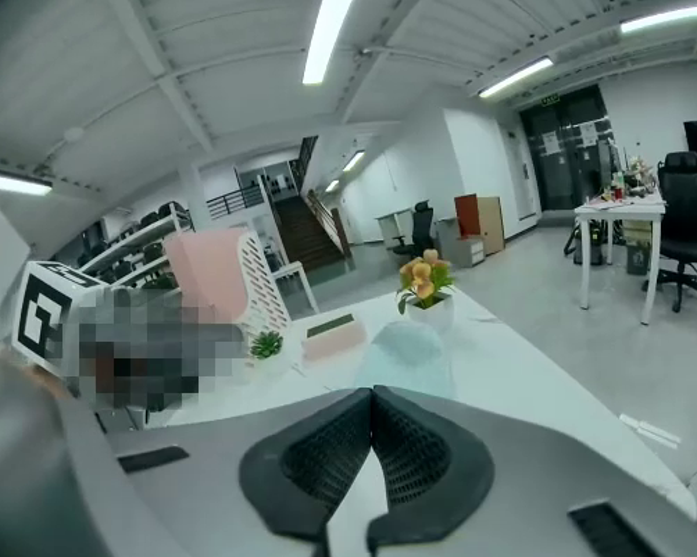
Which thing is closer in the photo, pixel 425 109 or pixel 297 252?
pixel 425 109

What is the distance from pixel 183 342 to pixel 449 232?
3326 millimetres

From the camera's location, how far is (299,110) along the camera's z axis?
260.8cm

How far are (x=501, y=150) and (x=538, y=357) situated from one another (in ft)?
14.377

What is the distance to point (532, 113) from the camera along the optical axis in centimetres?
261.1

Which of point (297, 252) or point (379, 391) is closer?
point (379, 391)

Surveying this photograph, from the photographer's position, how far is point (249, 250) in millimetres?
533

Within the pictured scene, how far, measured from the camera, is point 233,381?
0.420 m

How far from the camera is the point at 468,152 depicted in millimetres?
2676

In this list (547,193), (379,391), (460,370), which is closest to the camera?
(379,391)

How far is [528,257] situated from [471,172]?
1.559 meters

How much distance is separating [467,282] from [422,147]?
245.9cm

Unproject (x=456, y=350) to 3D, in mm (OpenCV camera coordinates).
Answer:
(171, 117, 298)

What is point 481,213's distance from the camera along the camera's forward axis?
8.696 ft

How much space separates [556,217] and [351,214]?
15.243 ft

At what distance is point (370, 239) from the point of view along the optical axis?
503.0cm

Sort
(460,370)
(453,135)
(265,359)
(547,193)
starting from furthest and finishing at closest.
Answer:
(547,193) → (453,135) → (265,359) → (460,370)

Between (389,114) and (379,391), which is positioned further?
(389,114)

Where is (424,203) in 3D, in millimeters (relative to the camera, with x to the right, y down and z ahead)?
(1214, -1237, 3168)

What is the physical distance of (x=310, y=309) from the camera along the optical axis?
3023mm

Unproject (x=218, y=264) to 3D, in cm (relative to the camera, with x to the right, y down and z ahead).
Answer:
(-28.2, -3.0, 42.6)

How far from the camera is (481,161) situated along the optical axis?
2.754 meters

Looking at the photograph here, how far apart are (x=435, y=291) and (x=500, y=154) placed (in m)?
4.246
